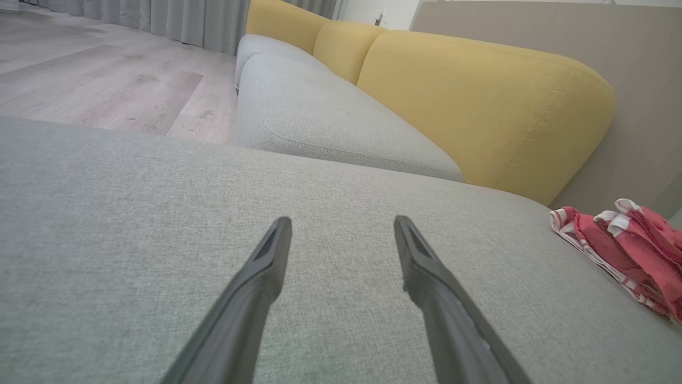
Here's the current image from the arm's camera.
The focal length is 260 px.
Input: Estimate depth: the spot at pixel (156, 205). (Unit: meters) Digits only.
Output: 0.171
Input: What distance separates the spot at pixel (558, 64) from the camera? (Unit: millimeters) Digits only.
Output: 590
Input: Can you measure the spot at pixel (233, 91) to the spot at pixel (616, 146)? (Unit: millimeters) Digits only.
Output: 1926
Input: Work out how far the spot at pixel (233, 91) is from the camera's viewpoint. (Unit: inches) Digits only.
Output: 68.9
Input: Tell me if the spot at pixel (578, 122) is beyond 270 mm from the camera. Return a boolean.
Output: true
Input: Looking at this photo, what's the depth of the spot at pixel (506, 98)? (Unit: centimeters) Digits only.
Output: 66.0
